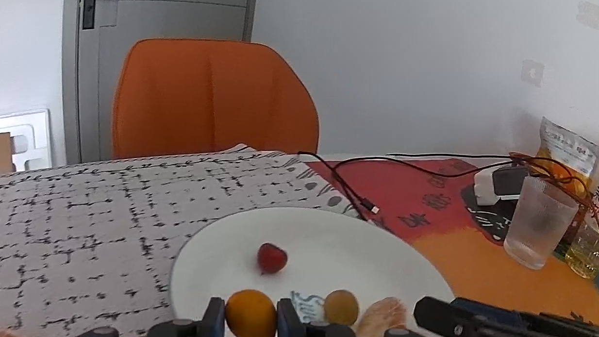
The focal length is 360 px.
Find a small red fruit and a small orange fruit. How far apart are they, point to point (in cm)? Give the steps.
Small red fruit: at (271, 260), depth ≈ 28.2 cm
Small orange fruit: at (252, 321), depth ≈ 13.6 cm
Difference in the image plane ≈ 1.6 cm
Depth difference = 28.2 - 13.6 = 14.6 cm
Distance = √(difference in the image plane² + depth difference²) = √(1.6² + 14.6²) = 14.7 cm
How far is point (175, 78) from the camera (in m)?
0.686
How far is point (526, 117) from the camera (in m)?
0.585
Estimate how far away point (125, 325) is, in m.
0.229
